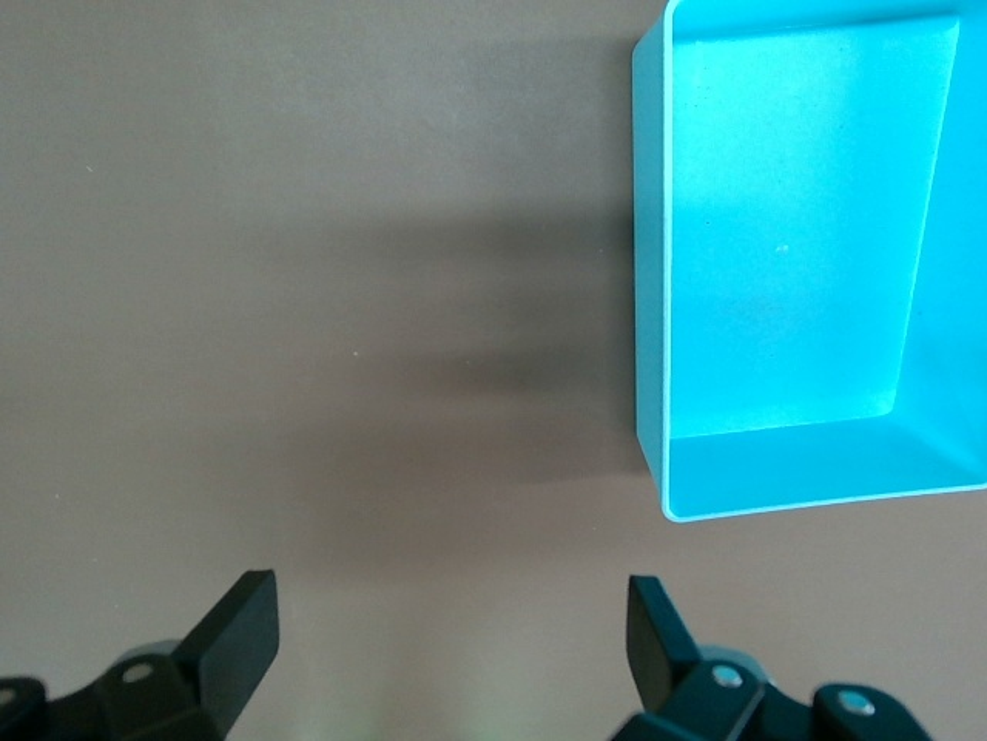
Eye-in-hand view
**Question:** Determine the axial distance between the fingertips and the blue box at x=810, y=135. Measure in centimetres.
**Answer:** 28.3 centimetres

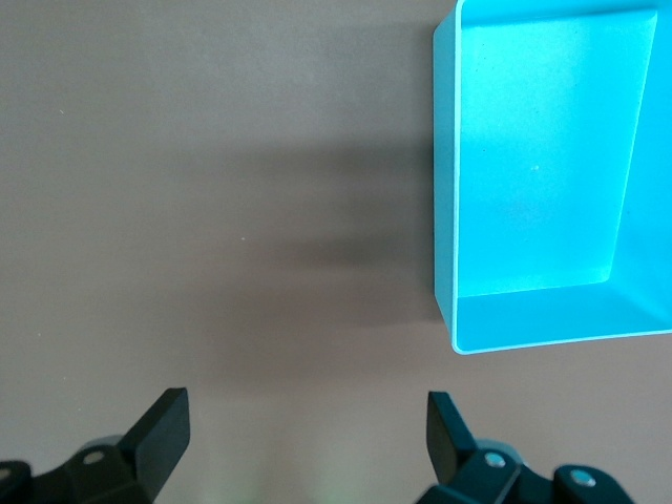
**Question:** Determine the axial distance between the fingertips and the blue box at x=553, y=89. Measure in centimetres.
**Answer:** 28.1 centimetres

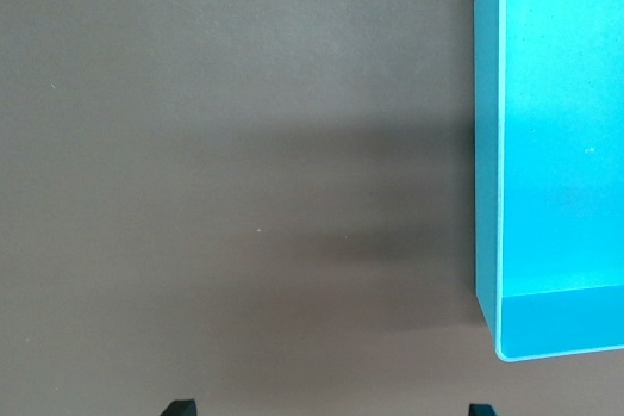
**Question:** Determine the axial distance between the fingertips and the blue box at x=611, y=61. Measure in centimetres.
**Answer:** 28.1 centimetres

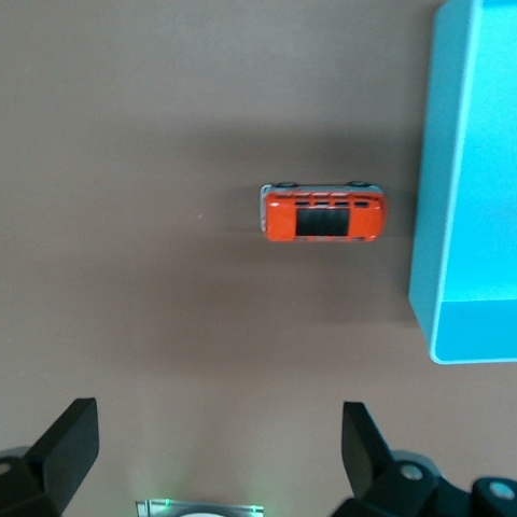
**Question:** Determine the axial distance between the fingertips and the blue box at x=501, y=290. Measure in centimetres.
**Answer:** 30.1 centimetres

